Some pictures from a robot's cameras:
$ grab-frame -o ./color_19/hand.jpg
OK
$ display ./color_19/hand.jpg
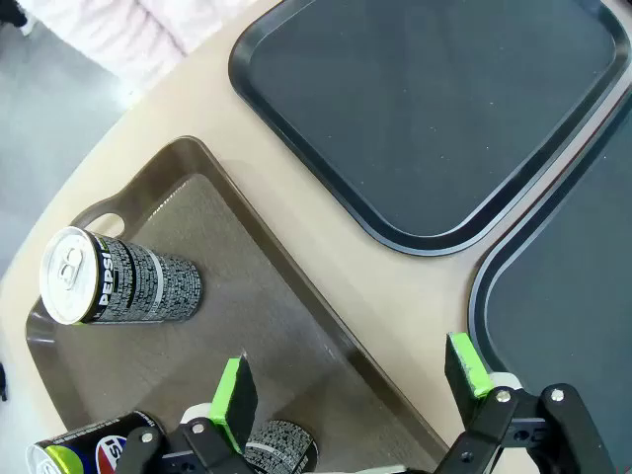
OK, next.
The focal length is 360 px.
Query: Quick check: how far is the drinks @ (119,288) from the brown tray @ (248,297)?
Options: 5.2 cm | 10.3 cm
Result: 10.3 cm
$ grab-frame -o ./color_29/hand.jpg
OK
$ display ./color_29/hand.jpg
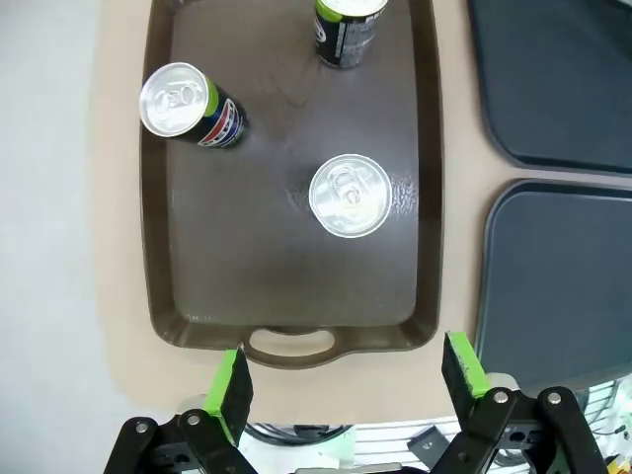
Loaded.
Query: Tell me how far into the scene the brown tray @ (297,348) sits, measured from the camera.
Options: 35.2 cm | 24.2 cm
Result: 35.2 cm
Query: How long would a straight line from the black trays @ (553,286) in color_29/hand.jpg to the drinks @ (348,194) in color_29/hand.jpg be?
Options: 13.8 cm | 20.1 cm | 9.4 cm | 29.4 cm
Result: 29.4 cm
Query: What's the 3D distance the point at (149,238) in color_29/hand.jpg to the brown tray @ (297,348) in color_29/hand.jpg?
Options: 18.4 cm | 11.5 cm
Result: 18.4 cm
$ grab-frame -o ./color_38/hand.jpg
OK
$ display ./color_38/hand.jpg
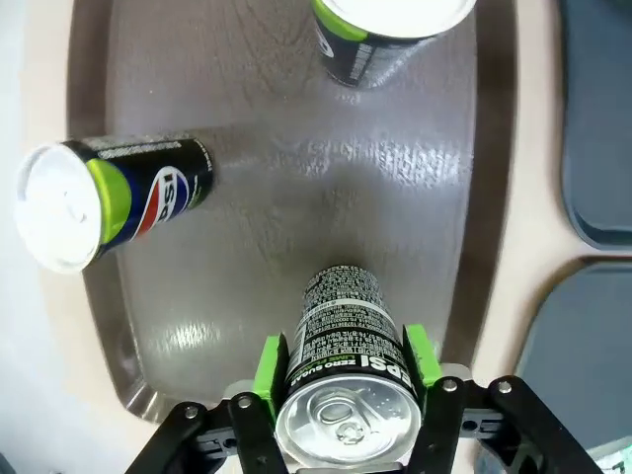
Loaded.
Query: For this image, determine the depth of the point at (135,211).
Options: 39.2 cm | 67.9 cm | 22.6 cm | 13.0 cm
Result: 13.0 cm
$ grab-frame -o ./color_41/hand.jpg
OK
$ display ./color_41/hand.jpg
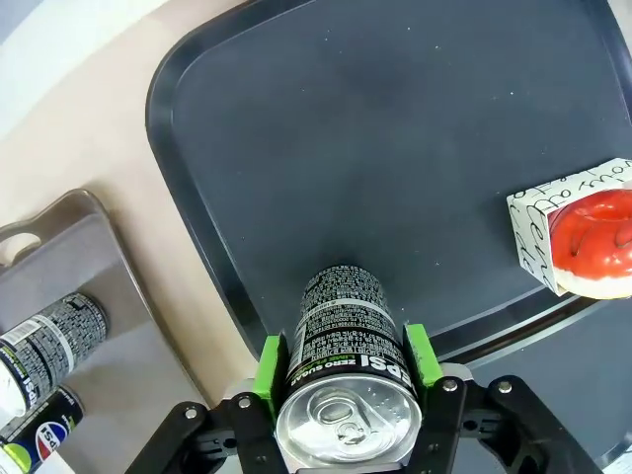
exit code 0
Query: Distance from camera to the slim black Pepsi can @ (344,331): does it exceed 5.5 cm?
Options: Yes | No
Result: Yes
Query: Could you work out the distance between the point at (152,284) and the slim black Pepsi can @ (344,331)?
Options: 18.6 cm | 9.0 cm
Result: 18.6 cm
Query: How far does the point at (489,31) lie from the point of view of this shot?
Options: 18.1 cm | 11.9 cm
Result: 18.1 cm
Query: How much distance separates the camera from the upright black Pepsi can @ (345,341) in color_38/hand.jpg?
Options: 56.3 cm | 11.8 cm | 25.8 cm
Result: 11.8 cm
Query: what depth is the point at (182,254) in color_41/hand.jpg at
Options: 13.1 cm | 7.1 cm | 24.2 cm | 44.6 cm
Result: 24.2 cm
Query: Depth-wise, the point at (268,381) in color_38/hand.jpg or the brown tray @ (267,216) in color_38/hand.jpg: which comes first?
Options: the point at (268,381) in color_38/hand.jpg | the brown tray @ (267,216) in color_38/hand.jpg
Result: the point at (268,381) in color_38/hand.jpg
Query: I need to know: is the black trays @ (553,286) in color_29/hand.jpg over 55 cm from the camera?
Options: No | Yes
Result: No
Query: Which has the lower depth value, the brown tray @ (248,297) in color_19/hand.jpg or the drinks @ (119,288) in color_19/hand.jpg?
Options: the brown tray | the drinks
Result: the drinks
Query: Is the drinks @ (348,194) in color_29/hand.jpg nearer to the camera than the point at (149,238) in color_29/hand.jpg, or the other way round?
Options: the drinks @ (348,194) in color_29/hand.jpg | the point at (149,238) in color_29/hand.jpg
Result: the drinks @ (348,194) in color_29/hand.jpg
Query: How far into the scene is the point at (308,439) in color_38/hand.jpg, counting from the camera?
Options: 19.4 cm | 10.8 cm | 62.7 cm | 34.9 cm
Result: 10.8 cm
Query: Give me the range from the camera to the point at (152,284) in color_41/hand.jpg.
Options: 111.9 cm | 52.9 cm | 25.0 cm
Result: 25.0 cm
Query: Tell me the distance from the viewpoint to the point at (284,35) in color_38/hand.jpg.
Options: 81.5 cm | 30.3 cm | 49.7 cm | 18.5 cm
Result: 18.5 cm
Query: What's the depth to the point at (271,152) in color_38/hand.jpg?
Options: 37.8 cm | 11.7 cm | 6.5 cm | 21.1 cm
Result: 21.1 cm
